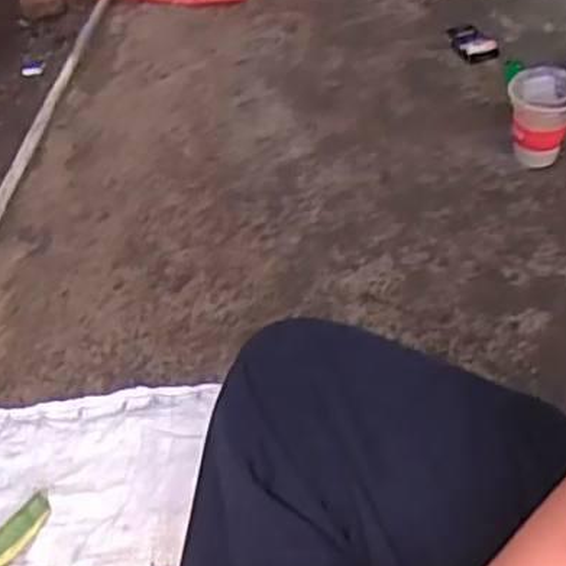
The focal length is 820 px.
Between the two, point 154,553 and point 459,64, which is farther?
point 459,64

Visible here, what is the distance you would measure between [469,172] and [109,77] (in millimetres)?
642

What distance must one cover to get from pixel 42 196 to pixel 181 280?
0.938 ft

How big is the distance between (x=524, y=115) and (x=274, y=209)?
14.04 inches

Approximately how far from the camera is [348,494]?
0.524m

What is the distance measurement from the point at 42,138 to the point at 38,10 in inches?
15.76

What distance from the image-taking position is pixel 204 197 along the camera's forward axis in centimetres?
116.7

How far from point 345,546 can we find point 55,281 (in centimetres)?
64.7

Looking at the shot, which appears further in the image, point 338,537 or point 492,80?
point 492,80

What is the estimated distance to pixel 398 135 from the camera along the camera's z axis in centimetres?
127.0

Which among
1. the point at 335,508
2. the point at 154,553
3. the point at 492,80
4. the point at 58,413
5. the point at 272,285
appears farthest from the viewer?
the point at 492,80

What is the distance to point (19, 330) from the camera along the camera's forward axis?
1.000 meters

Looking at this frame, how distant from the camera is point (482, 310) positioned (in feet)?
3.248

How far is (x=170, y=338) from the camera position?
0.990 meters

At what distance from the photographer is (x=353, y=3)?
1.626 m

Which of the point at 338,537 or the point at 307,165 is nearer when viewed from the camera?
the point at 338,537

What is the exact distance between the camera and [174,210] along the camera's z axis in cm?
114.4

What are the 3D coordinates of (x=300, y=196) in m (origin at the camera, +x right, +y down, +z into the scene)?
(0.024, -0.122, 1.151)

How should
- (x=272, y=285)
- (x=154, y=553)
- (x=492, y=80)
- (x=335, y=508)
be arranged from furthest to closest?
1. (x=492, y=80)
2. (x=272, y=285)
3. (x=154, y=553)
4. (x=335, y=508)

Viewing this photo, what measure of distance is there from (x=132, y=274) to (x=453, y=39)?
0.779 m

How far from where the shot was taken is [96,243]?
1.115 metres

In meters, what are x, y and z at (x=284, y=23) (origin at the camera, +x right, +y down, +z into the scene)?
(0.003, -0.495, 1.556)

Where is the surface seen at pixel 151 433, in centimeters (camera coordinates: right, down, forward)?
(-14.1, 16.1, 88.1)
